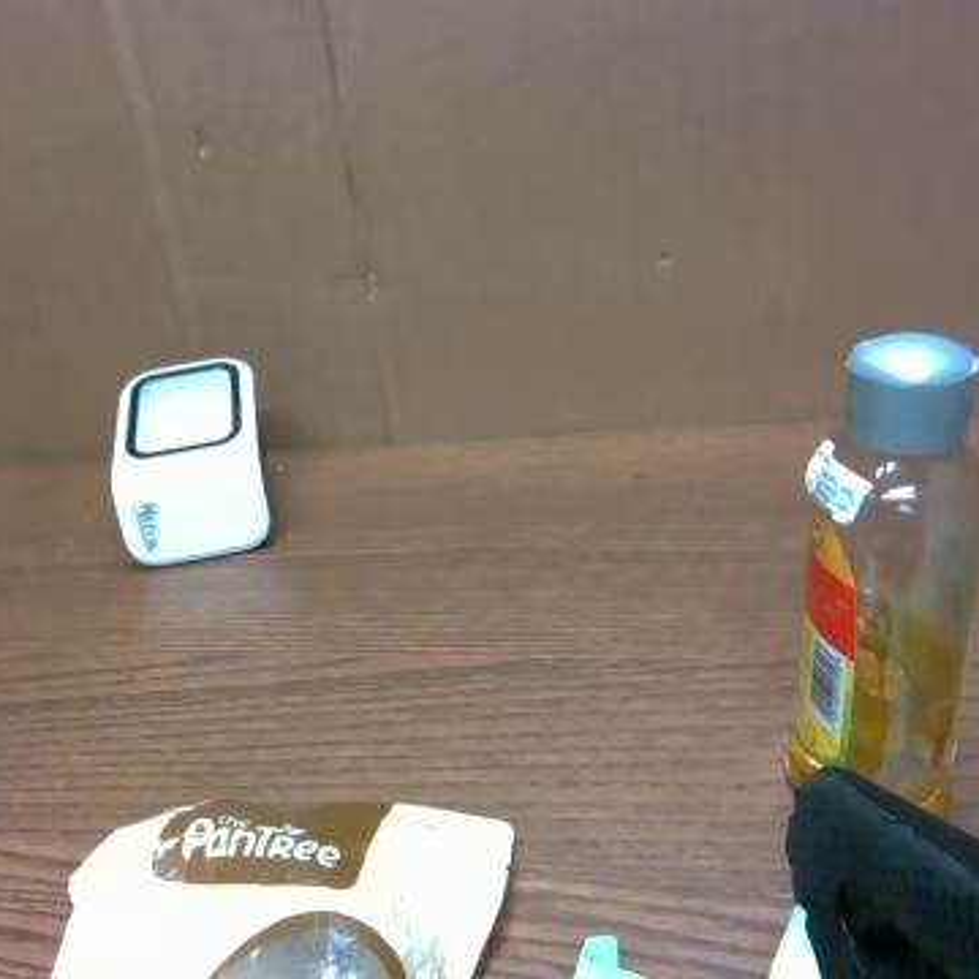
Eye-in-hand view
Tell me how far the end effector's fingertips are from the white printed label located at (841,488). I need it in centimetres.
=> 20.8
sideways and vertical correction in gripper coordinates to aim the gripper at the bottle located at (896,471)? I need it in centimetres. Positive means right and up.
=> (14.3, -2.5)
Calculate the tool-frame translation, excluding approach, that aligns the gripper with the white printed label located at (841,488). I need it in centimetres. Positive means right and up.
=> (13.3, -3.3)
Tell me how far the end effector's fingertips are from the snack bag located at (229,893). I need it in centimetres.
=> 20.2
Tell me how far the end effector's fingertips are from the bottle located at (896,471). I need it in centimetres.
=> 20.9
